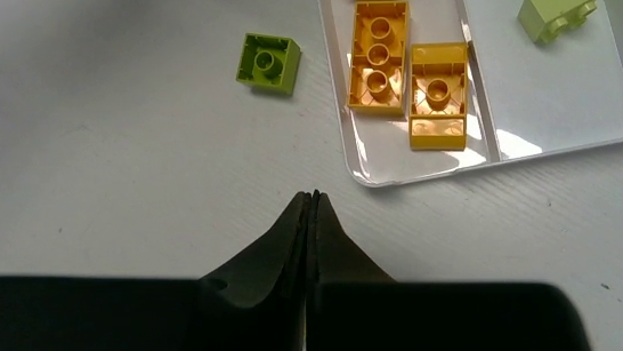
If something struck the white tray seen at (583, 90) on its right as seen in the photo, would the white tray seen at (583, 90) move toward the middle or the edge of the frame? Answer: the middle
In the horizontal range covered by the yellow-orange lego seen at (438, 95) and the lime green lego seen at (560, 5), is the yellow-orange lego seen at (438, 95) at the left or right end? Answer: left
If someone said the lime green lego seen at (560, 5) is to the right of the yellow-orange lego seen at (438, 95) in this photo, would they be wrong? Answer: no
